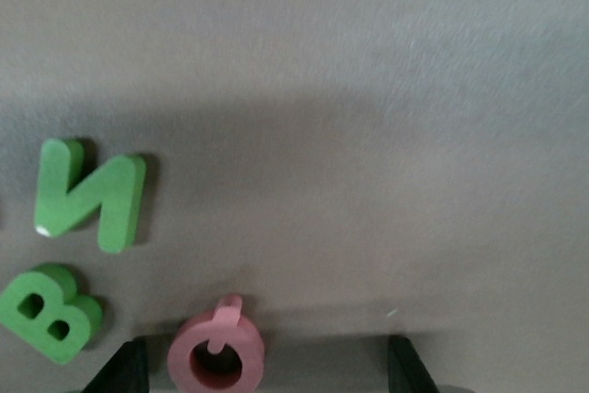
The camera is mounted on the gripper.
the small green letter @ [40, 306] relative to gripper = 7.7 centimeters left, then 2.5 centimeters up, then 2.0 centimeters back
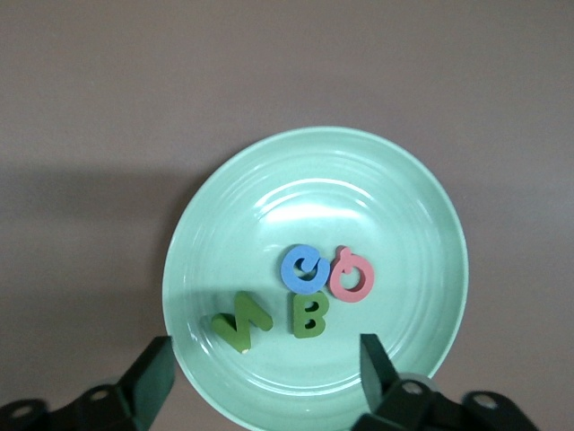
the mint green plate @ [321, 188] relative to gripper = 3.2 centimeters right, then 7.1 centimeters up, then 7.0 centimeters forward
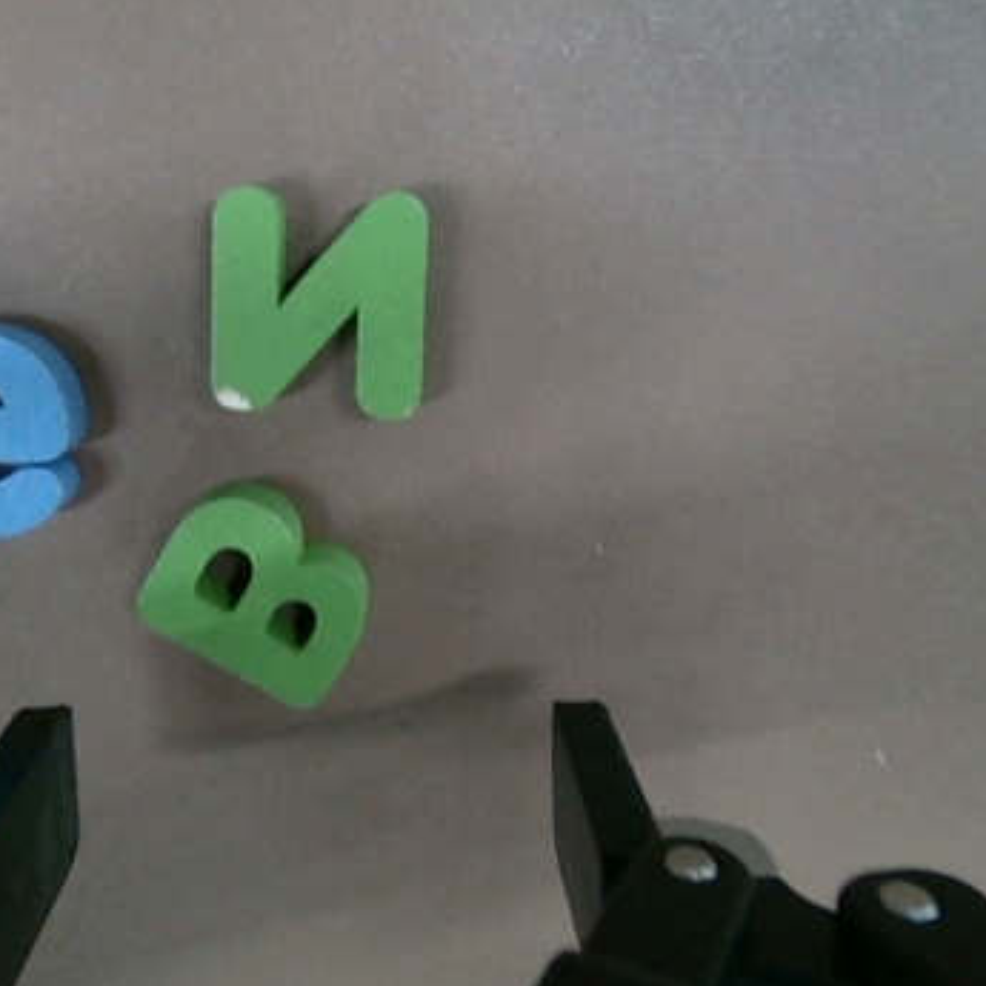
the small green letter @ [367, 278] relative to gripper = 0.8 centimeters right, then 6.9 centimeters up, then 0.5 centimeters back
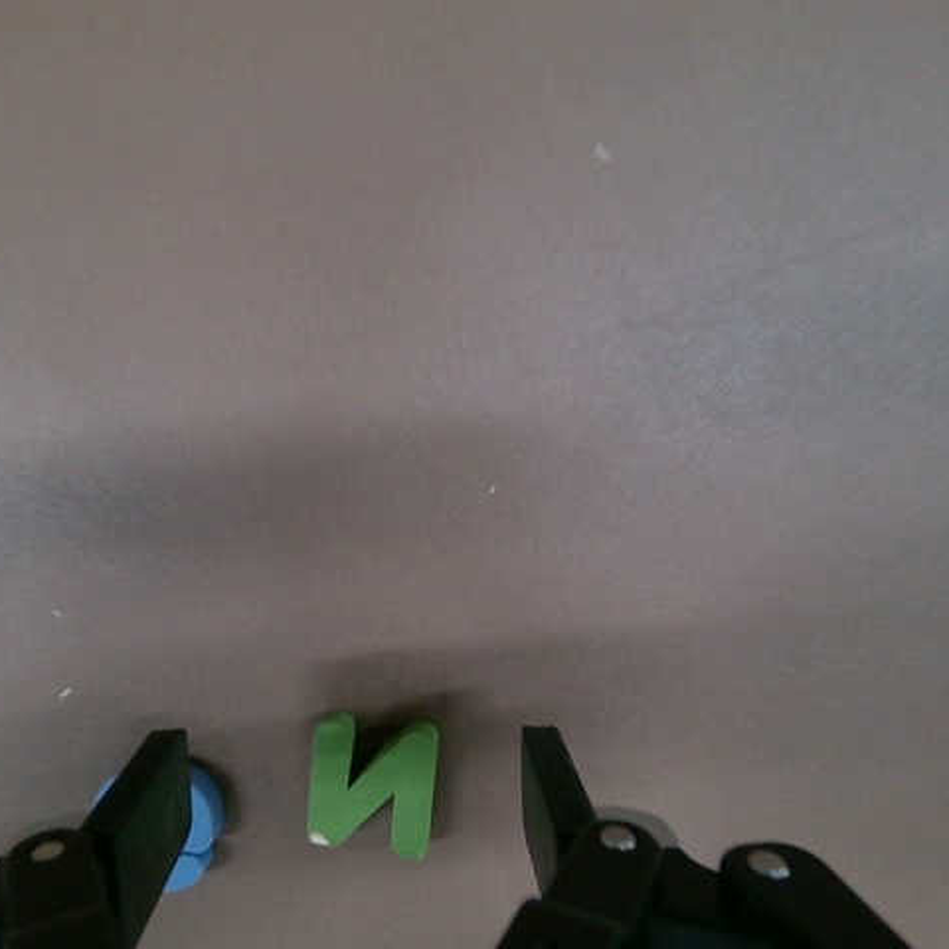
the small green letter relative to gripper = 1.0 centimeters right, then 1.1 centimeters down, then 1.5 centimeters forward
